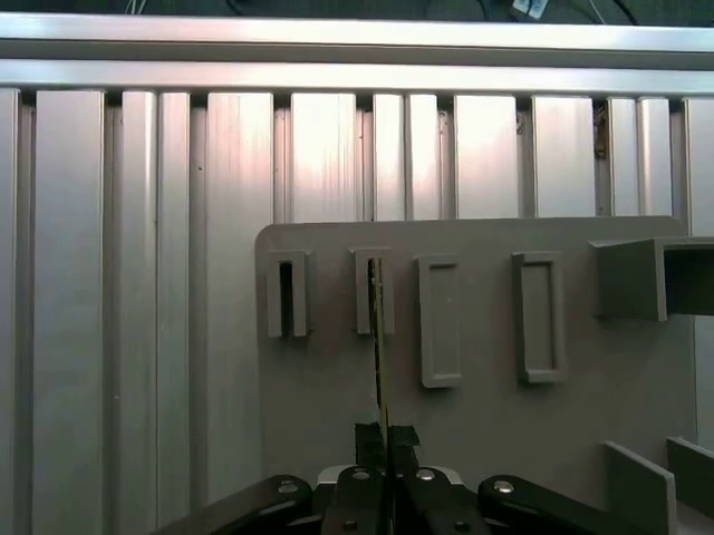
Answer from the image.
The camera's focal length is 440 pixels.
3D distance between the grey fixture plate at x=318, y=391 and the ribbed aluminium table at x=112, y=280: 0.111 m
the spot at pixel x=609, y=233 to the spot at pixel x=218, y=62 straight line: 0.207 m
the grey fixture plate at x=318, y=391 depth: 0.202 m
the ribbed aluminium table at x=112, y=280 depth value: 0.208 m
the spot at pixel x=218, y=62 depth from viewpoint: 0.212 m
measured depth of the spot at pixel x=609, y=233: 0.213 m
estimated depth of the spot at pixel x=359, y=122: 0.221 m
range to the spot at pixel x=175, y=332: 0.207 m
